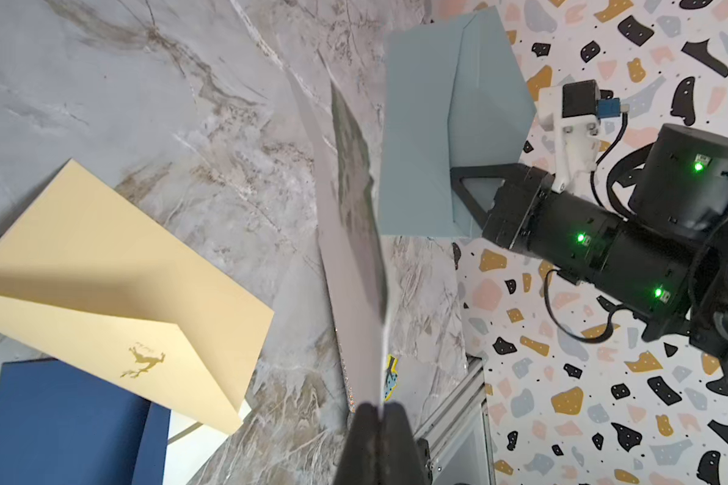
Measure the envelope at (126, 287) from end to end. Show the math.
Real span ≈ 21.6 cm
Edge pixels: (5, 233), (260, 347)
Span in pixels = √((260 − 5)² + (347 − 233)²) = 279 px
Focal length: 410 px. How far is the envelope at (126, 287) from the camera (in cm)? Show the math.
Depth = focal length × real span / span in pixels = 410 × 21.6 / 279 = 31.7 cm
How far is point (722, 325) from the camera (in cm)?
24.6
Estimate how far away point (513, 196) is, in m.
0.327
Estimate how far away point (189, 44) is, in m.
0.368
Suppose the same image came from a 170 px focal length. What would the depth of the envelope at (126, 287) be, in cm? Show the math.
Depth = focal length × real span / span in pixels = 170 × 21.6 / 279 = 13.2 cm
